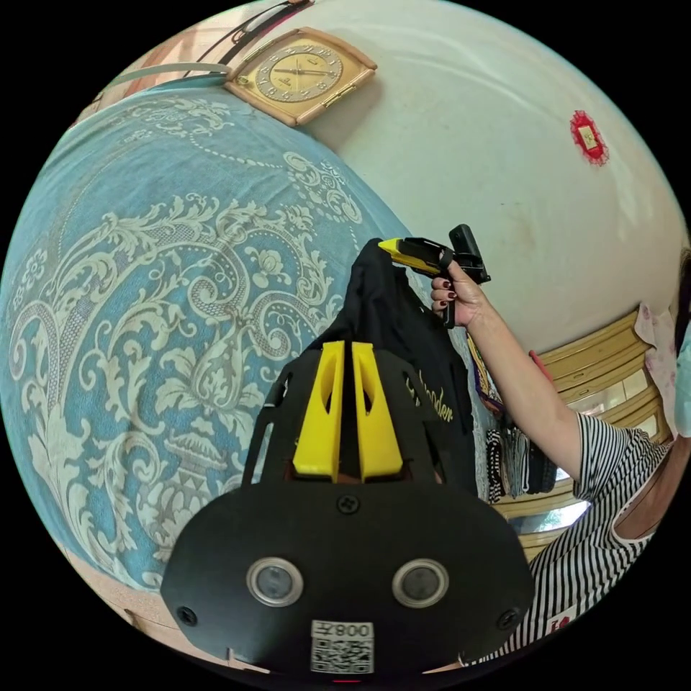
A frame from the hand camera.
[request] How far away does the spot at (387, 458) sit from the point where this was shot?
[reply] About 6.4 cm.
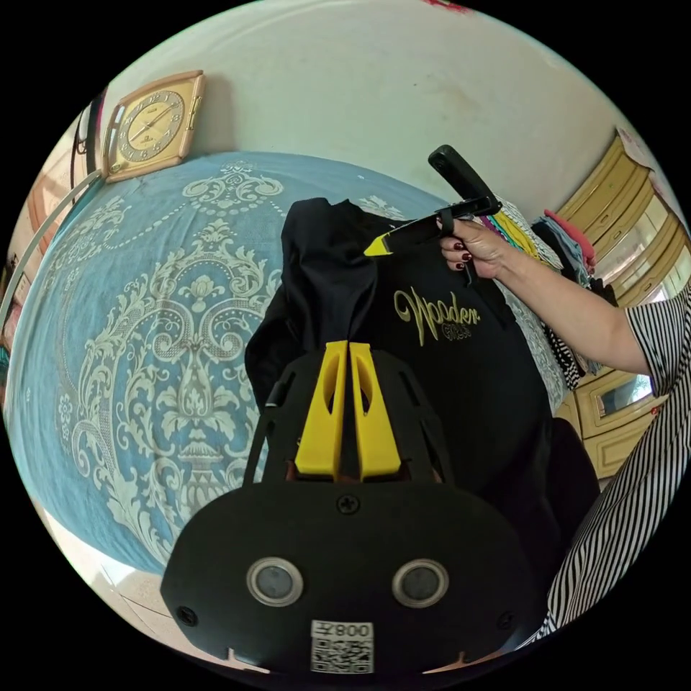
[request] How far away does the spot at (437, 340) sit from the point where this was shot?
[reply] About 36.0 cm.
